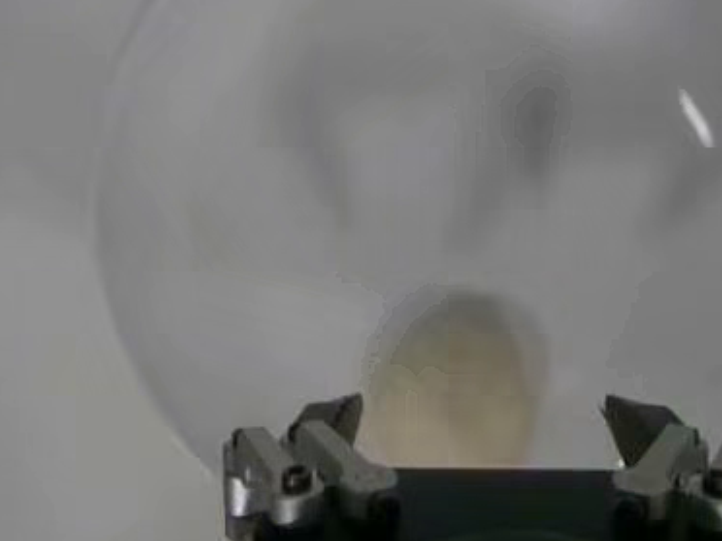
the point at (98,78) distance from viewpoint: 31.3cm
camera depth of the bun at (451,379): 31.9cm
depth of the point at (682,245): 30.9cm
